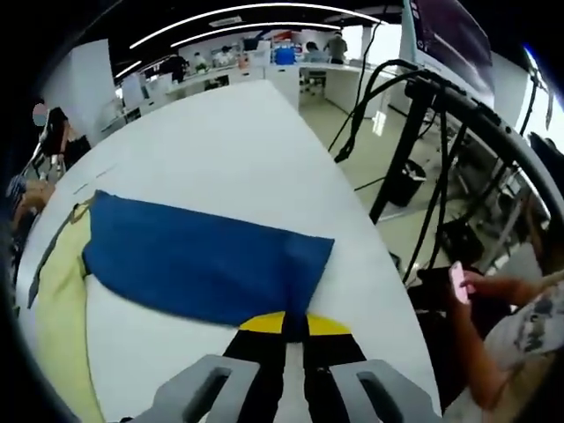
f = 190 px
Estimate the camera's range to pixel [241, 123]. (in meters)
about 0.331 meters
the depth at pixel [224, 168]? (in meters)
about 0.233 meters
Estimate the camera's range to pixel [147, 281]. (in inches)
about 5.2 inches
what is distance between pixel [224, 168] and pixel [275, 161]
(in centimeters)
about 7.0 centimeters
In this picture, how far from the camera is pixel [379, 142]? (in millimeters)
about 1799 millimeters
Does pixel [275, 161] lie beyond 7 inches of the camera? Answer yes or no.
yes
